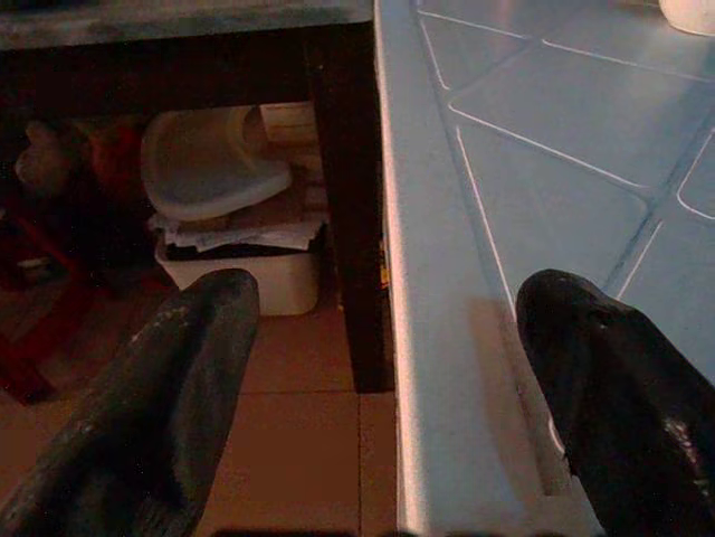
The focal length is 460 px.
From this vantage point, how far off is pixel (565, 517)? Use cm. Round it. Answer in JSON.
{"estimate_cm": 8}

Can you estimate how far pixel (474, 187) is from pixel (305, 393)? Use cm. Round it. Answer in JSON.
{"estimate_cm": 75}

Tell me the distance between the camera and pixel (305, 393). Use cm. Round it. Answer in JSON.
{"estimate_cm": 85}

Camera distance of pixel (474, 187)? Use cm. Round it. Answer in JSON.
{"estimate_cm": 16}

What's the depth to pixel (181, 398)? Use cm. Round it. Answer in JSON.
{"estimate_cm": 6}

